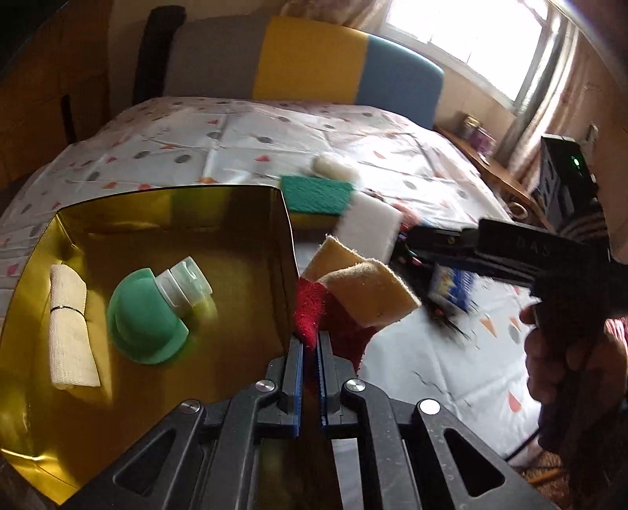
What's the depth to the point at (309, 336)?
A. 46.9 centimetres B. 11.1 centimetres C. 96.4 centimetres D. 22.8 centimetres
B
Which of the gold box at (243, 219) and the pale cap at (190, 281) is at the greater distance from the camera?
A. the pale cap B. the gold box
B
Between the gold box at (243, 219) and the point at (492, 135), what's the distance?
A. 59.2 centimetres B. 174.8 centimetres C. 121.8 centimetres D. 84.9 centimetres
B
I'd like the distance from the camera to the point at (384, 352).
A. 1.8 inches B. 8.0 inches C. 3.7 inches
B
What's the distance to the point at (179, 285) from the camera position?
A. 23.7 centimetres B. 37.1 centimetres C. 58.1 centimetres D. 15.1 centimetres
D
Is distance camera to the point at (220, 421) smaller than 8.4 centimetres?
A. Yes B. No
A
